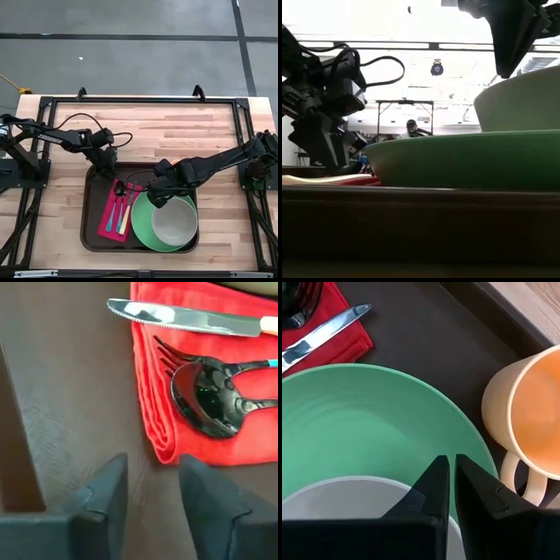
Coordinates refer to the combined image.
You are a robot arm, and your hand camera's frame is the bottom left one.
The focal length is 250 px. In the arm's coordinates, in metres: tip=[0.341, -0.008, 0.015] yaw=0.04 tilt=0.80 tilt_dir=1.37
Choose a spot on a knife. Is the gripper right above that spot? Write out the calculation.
Knife: pixel (234, 324)
Going straight down, the gripper lands at: (146, 475)
Offset right in the image ~ 0.057 m
Offset up in the image ~ 0.096 m
Image right, in the arm's axes = (cos(yaw), sin(yaw)) = (cos(0.04), sin(0.04)) = (0.999, 0.040)
Image up, in the arm's axes = (-sin(yaw), cos(yaw)) = (-0.040, 0.999)
Move = offset right * image right + offset up * image up = 0.057 * (0.999, 0.040) + 0.096 * (-0.040, 0.999) = (0.053, 0.098) m
Target = tip + move = (0.341, -0.008) + (0.053, 0.098) = (0.394, 0.090) m
Length of the move = sqrt(0.053**2 + 0.098**2) = 0.111 m
Lined up (within 0.02 m)? 0.111 >= 0.02, so no
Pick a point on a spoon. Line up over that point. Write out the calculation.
Spoon: pixel (210, 405)
Going straight down, the gripper lands at: (146, 475)
Offset right in the image ~ 0.031 m
Offset up in the image ~ 0.036 m
Image right, in the arm's axes = (cos(yaw), sin(yaw)) = (cos(0.04), sin(0.04)) = (0.999, 0.040)
Image up, in the arm's axes = (-sin(yaw), cos(yaw)) = (-0.040, 0.999)
Move = offset right * image right + offset up * image up = 0.031 * (0.999, 0.040) + 0.036 * (-0.040, 0.999) = (0.030, 0.037) m
Target = tip + move = (0.341, -0.008) + (0.030, 0.037) = (0.371, 0.029) m
Length of the move = sqrt(0.030**2 + 0.037**2) = 0.048 m
Lined up before the move (within 0.02 m)? 0.048 >= 0.02, so no
